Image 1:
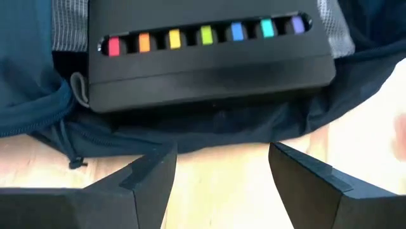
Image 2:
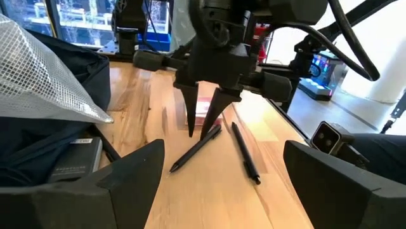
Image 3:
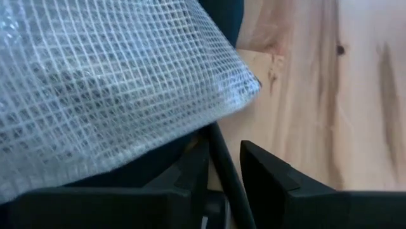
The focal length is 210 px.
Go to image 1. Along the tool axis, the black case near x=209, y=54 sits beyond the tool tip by 5.4 cm.
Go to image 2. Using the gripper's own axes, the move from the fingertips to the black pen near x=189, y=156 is 3.2 cm to the left, 9.6 cm down and 15.6 cm forward.
